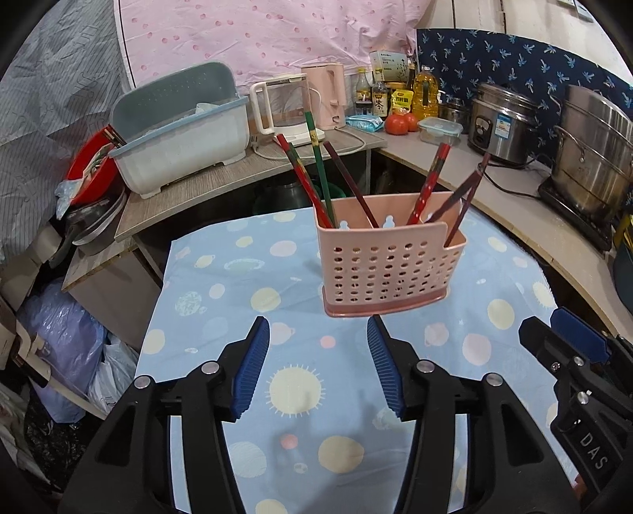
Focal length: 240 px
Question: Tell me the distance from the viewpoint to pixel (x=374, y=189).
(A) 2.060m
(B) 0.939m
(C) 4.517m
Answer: (B) 0.939m

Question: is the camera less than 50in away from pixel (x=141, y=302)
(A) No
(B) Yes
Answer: (B) Yes

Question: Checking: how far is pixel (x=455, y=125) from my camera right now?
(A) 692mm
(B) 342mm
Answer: (A) 692mm

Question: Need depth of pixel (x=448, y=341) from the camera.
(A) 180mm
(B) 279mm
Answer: (B) 279mm

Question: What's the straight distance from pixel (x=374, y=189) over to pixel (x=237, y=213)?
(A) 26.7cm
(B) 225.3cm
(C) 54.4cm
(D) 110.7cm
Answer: (C) 54.4cm

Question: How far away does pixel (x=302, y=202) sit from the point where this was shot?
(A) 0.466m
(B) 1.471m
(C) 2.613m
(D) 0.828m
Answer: (D) 0.828m

